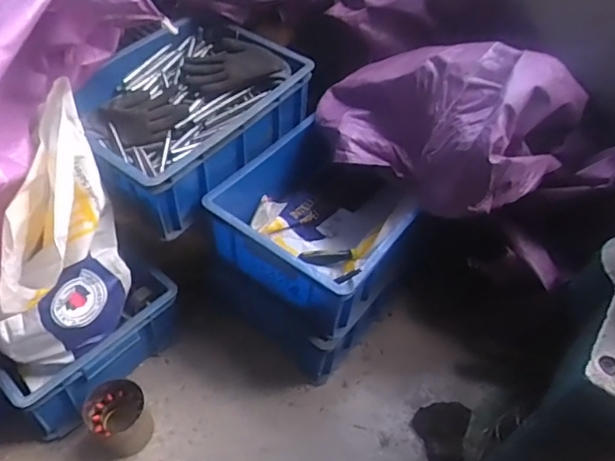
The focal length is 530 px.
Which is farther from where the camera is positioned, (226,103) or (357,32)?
(357,32)

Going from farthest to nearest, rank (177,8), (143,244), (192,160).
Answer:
(177,8), (143,244), (192,160)

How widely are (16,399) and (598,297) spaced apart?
2.661ft

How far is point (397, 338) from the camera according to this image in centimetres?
103.5

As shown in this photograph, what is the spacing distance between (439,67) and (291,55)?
0.934ft

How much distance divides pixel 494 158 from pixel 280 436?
57.4cm

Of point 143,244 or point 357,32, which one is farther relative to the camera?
point 357,32

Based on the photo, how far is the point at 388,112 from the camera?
0.942m

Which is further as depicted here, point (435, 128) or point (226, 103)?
point (226, 103)

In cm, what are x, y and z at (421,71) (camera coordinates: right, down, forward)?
(18.8, -26.2, 87.9)

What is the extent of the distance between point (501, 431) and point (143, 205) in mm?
708

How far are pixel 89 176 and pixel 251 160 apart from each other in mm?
296

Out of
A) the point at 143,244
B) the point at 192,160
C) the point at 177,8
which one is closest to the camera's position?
the point at 192,160

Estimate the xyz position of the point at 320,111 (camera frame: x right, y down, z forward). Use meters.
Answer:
(0.025, -0.231, 1.038)

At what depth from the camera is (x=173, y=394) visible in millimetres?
948

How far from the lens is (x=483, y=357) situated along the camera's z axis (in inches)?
38.80

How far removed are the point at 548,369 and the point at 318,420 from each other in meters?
0.405

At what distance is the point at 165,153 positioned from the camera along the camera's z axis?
2.942 ft

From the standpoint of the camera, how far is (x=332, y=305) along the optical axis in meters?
0.826

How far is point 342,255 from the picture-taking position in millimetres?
934

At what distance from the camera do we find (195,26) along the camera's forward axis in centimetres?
105.4

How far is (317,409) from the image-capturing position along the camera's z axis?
0.960 m

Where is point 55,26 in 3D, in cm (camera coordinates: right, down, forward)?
(-36.7, -29.6, 77.7)
